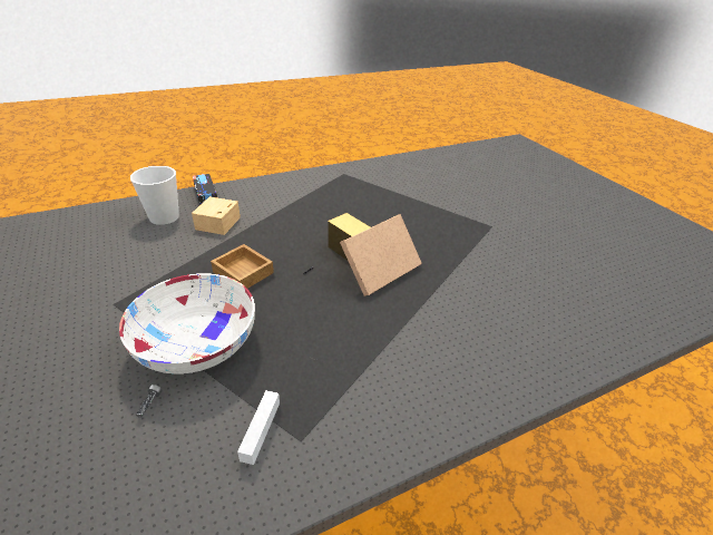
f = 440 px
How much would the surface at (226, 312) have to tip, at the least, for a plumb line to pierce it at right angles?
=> 35 degrees
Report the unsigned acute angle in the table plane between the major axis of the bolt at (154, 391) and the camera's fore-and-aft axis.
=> 8 degrees
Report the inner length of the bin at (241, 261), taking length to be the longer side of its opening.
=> 6.5 cm
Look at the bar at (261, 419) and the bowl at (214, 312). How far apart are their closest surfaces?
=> 6.9 cm
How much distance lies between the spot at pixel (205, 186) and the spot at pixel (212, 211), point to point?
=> 12.3 cm
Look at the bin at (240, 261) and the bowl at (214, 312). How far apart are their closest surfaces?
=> 3.2 cm
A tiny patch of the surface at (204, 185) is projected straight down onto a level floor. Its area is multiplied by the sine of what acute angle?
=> 90 degrees
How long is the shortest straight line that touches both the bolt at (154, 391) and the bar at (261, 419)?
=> 13.0 cm
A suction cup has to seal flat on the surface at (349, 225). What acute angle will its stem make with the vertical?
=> 1 degree
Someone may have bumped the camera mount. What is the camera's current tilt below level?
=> 38 degrees
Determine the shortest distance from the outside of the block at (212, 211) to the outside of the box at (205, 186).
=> 2.8 cm
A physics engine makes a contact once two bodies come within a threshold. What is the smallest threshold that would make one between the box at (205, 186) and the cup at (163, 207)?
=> 4.2 cm
